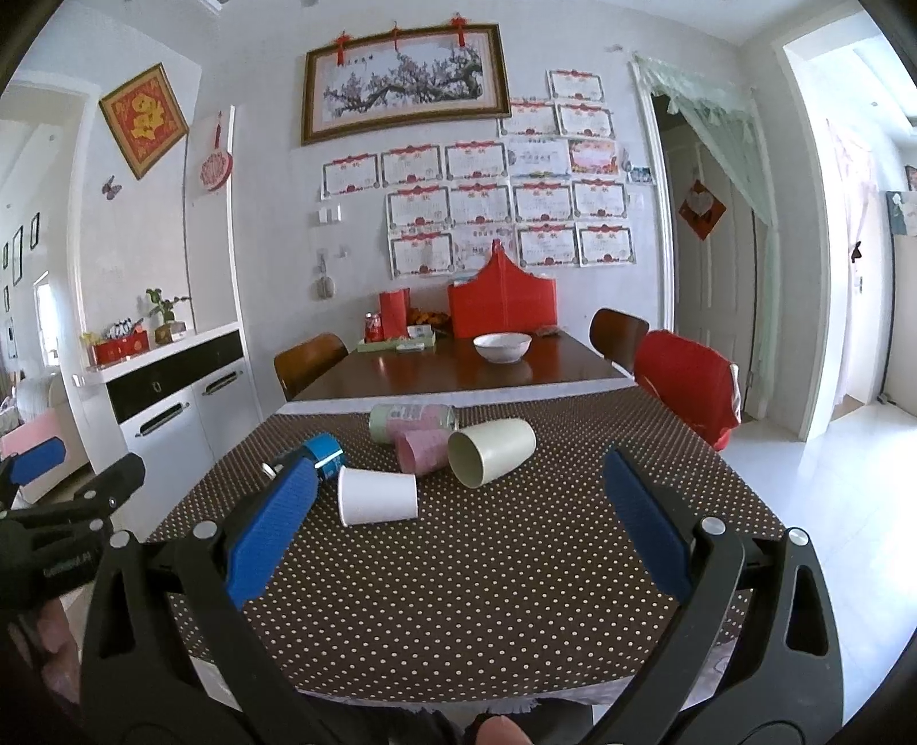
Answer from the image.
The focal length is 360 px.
What is the distance between the camera and the white paper cup seen at x=376, y=494? Tell me briefly.

Estimated at 360 millimetres.

The cream cup seen at x=490, y=450 — how long is it? Tell me briefly.

Probably 123 millimetres.

Which has the lower depth value, the red-covered chair seen at x=685, y=387 or the pink cup seen at x=424, y=450? Answer in a sentence.

The pink cup is closer.

